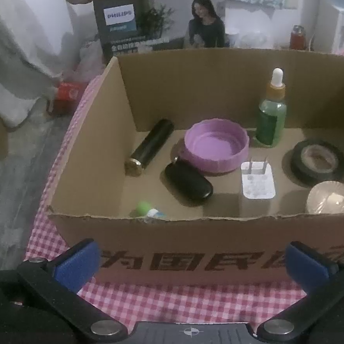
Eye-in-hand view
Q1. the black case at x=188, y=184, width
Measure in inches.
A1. ~1.2 in

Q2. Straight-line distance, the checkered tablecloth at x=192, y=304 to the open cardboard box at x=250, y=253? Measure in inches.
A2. ~3.1 in

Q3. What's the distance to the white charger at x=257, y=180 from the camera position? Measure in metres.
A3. ~0.247 m

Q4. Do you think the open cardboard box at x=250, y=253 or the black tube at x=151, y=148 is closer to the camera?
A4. the open cardboard box

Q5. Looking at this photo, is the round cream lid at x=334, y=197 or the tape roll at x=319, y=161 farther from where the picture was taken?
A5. the tape roll

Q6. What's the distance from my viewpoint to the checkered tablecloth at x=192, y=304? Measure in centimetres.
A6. ~22.2 cm

